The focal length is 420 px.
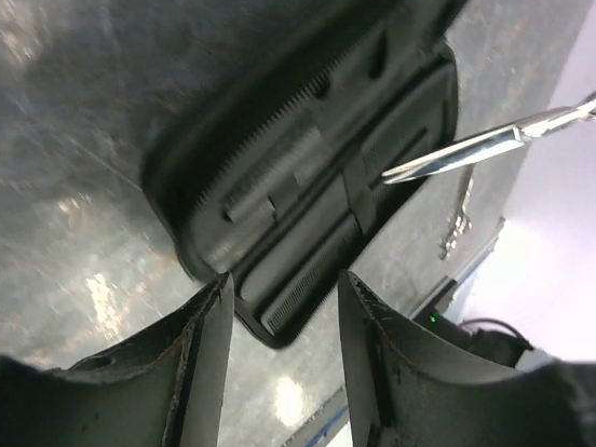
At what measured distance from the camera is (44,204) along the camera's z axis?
136 millimetres

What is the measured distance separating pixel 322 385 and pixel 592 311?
603 mm

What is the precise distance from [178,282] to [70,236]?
2.48 inches

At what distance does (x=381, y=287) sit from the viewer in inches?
17.08

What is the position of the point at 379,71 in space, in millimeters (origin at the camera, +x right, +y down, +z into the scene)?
(43, -79, 222)

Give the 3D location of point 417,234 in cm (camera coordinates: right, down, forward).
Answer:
(12.4, 1.2, 44.3)

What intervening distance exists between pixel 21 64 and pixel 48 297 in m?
0.082

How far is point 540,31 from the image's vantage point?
1.461 feet

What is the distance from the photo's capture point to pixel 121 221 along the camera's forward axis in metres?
0.162

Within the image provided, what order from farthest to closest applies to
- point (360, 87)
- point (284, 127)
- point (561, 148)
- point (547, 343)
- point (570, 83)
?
point (547, 343) → point (561, 148) → point (570, 83) → point (360, 87) → point (284, 127)

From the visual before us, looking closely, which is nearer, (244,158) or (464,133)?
(244,158)

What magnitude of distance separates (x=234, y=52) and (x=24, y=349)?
13.9 cm

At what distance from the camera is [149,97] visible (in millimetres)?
147

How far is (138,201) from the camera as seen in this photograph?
164 mm

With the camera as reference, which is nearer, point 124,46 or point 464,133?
point 124,46

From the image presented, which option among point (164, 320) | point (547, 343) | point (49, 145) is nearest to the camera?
point (164, 320)

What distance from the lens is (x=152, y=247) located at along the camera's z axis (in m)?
0.180

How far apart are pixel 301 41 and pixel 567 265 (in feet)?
2.655

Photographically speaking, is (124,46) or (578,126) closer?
(124,46)

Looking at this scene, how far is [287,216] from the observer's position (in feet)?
0.742

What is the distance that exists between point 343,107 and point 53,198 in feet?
0.457

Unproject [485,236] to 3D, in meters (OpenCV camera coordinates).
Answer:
(0.323, 0.023, 0.733)

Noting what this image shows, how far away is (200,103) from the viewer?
0.540 feet
